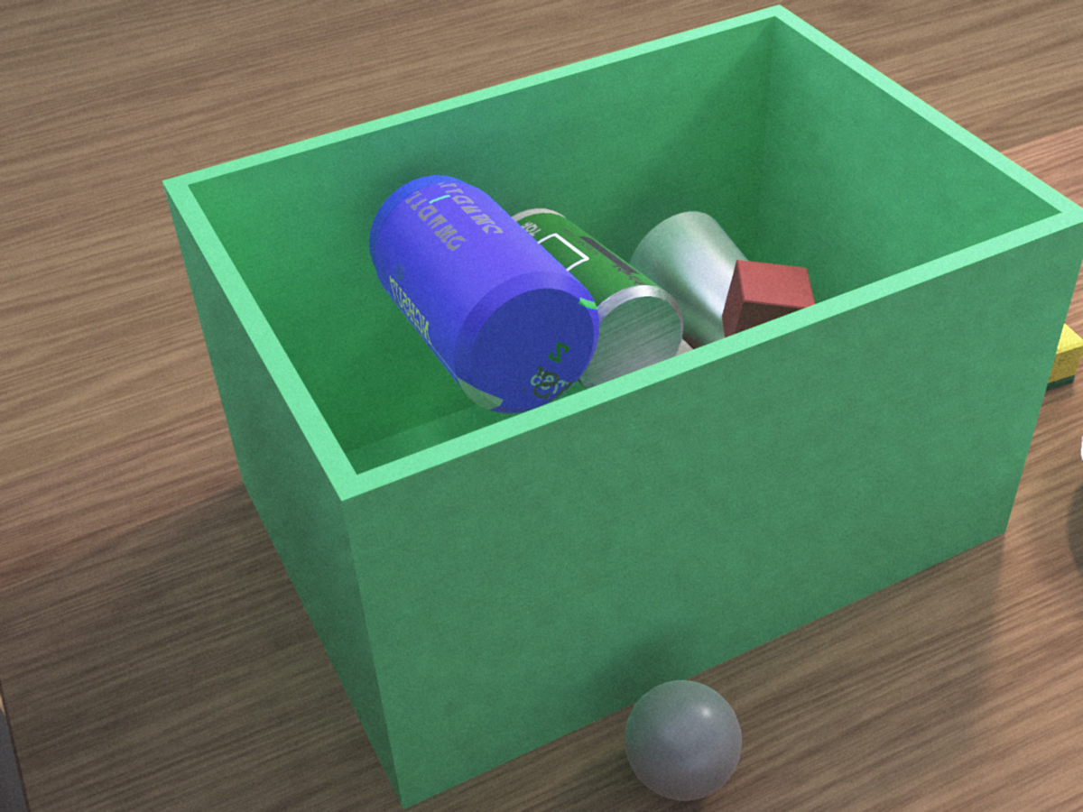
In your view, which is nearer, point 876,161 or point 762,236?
point 876,161

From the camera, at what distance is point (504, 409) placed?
0.657 m

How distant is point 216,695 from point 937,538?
404mm

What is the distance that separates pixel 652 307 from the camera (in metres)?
0.698

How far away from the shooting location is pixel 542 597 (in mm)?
614

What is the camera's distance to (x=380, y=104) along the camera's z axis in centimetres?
271.1

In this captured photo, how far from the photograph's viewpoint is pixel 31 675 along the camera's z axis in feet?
2.413

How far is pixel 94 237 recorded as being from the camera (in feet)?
7.871

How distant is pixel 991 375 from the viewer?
678 millimetres

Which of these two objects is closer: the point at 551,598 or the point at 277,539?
the point at 551,598

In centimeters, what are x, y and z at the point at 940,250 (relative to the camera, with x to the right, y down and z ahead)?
(21.7, -8.5, 73.4)

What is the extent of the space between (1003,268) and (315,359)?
38.9cm

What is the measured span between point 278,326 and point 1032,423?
420mm

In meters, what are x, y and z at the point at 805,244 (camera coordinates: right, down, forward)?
(0.168, -0.102, 0.856)

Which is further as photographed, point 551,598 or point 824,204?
point 824,204

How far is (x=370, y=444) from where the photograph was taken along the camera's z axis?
33.71 inches
